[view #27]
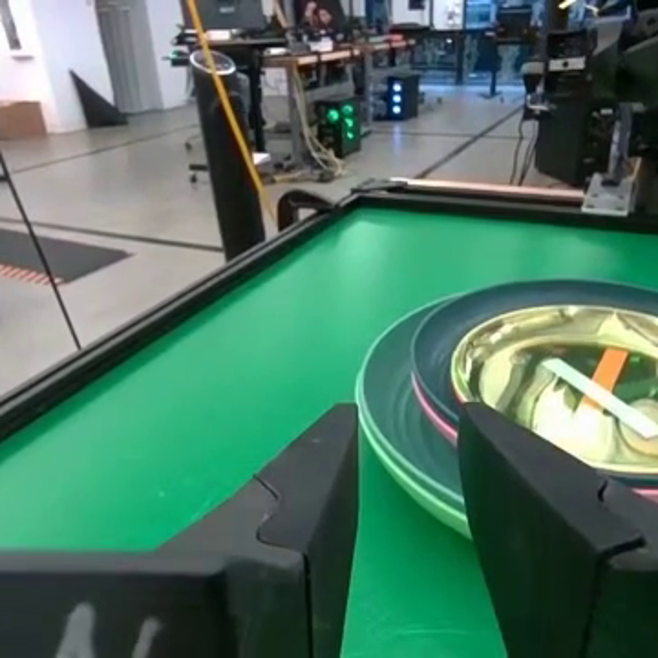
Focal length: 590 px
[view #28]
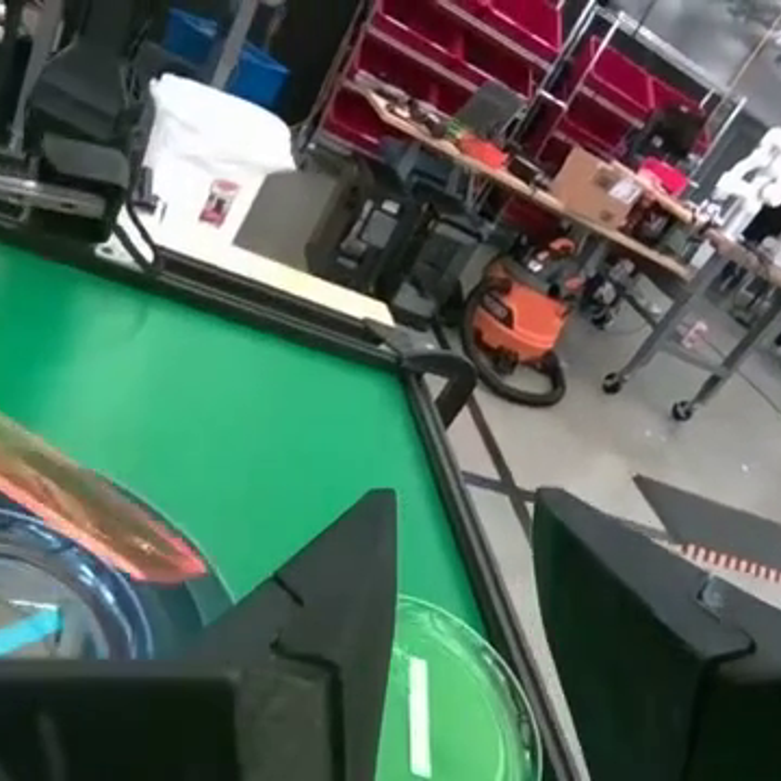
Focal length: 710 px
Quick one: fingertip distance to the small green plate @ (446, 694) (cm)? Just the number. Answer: 37.5
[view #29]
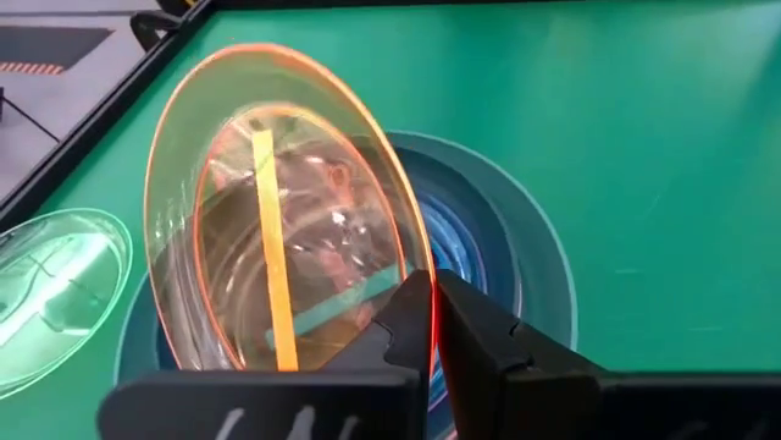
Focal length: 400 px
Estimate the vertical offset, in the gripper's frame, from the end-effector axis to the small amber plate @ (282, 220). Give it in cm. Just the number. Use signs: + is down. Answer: -1.1
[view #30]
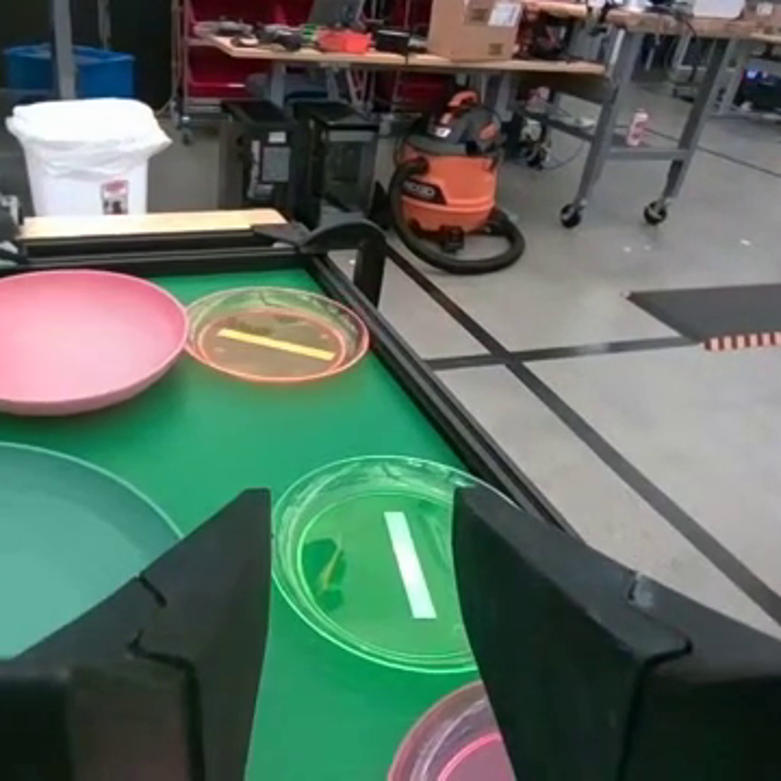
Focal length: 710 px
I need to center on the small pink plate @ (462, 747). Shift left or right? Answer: right
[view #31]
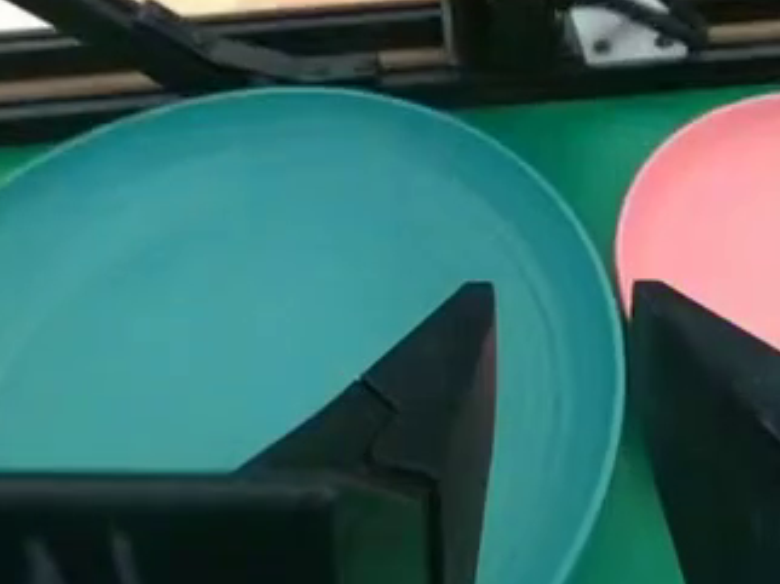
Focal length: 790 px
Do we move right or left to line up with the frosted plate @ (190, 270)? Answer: left
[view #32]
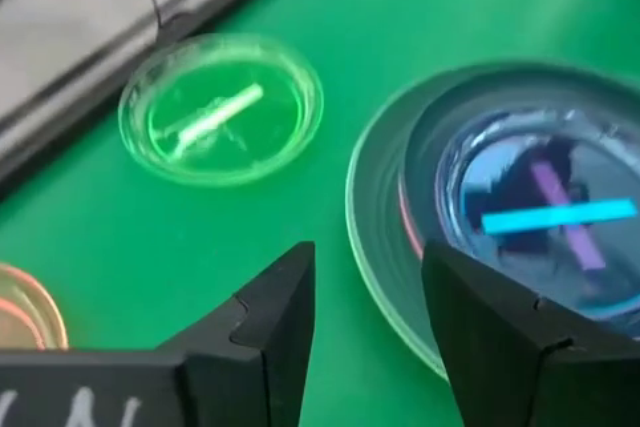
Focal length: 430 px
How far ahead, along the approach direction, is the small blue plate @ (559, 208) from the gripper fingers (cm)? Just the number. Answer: 15.1
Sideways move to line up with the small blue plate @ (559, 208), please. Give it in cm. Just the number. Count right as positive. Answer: 13.4
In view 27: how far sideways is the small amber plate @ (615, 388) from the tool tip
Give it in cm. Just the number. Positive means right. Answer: 13.4
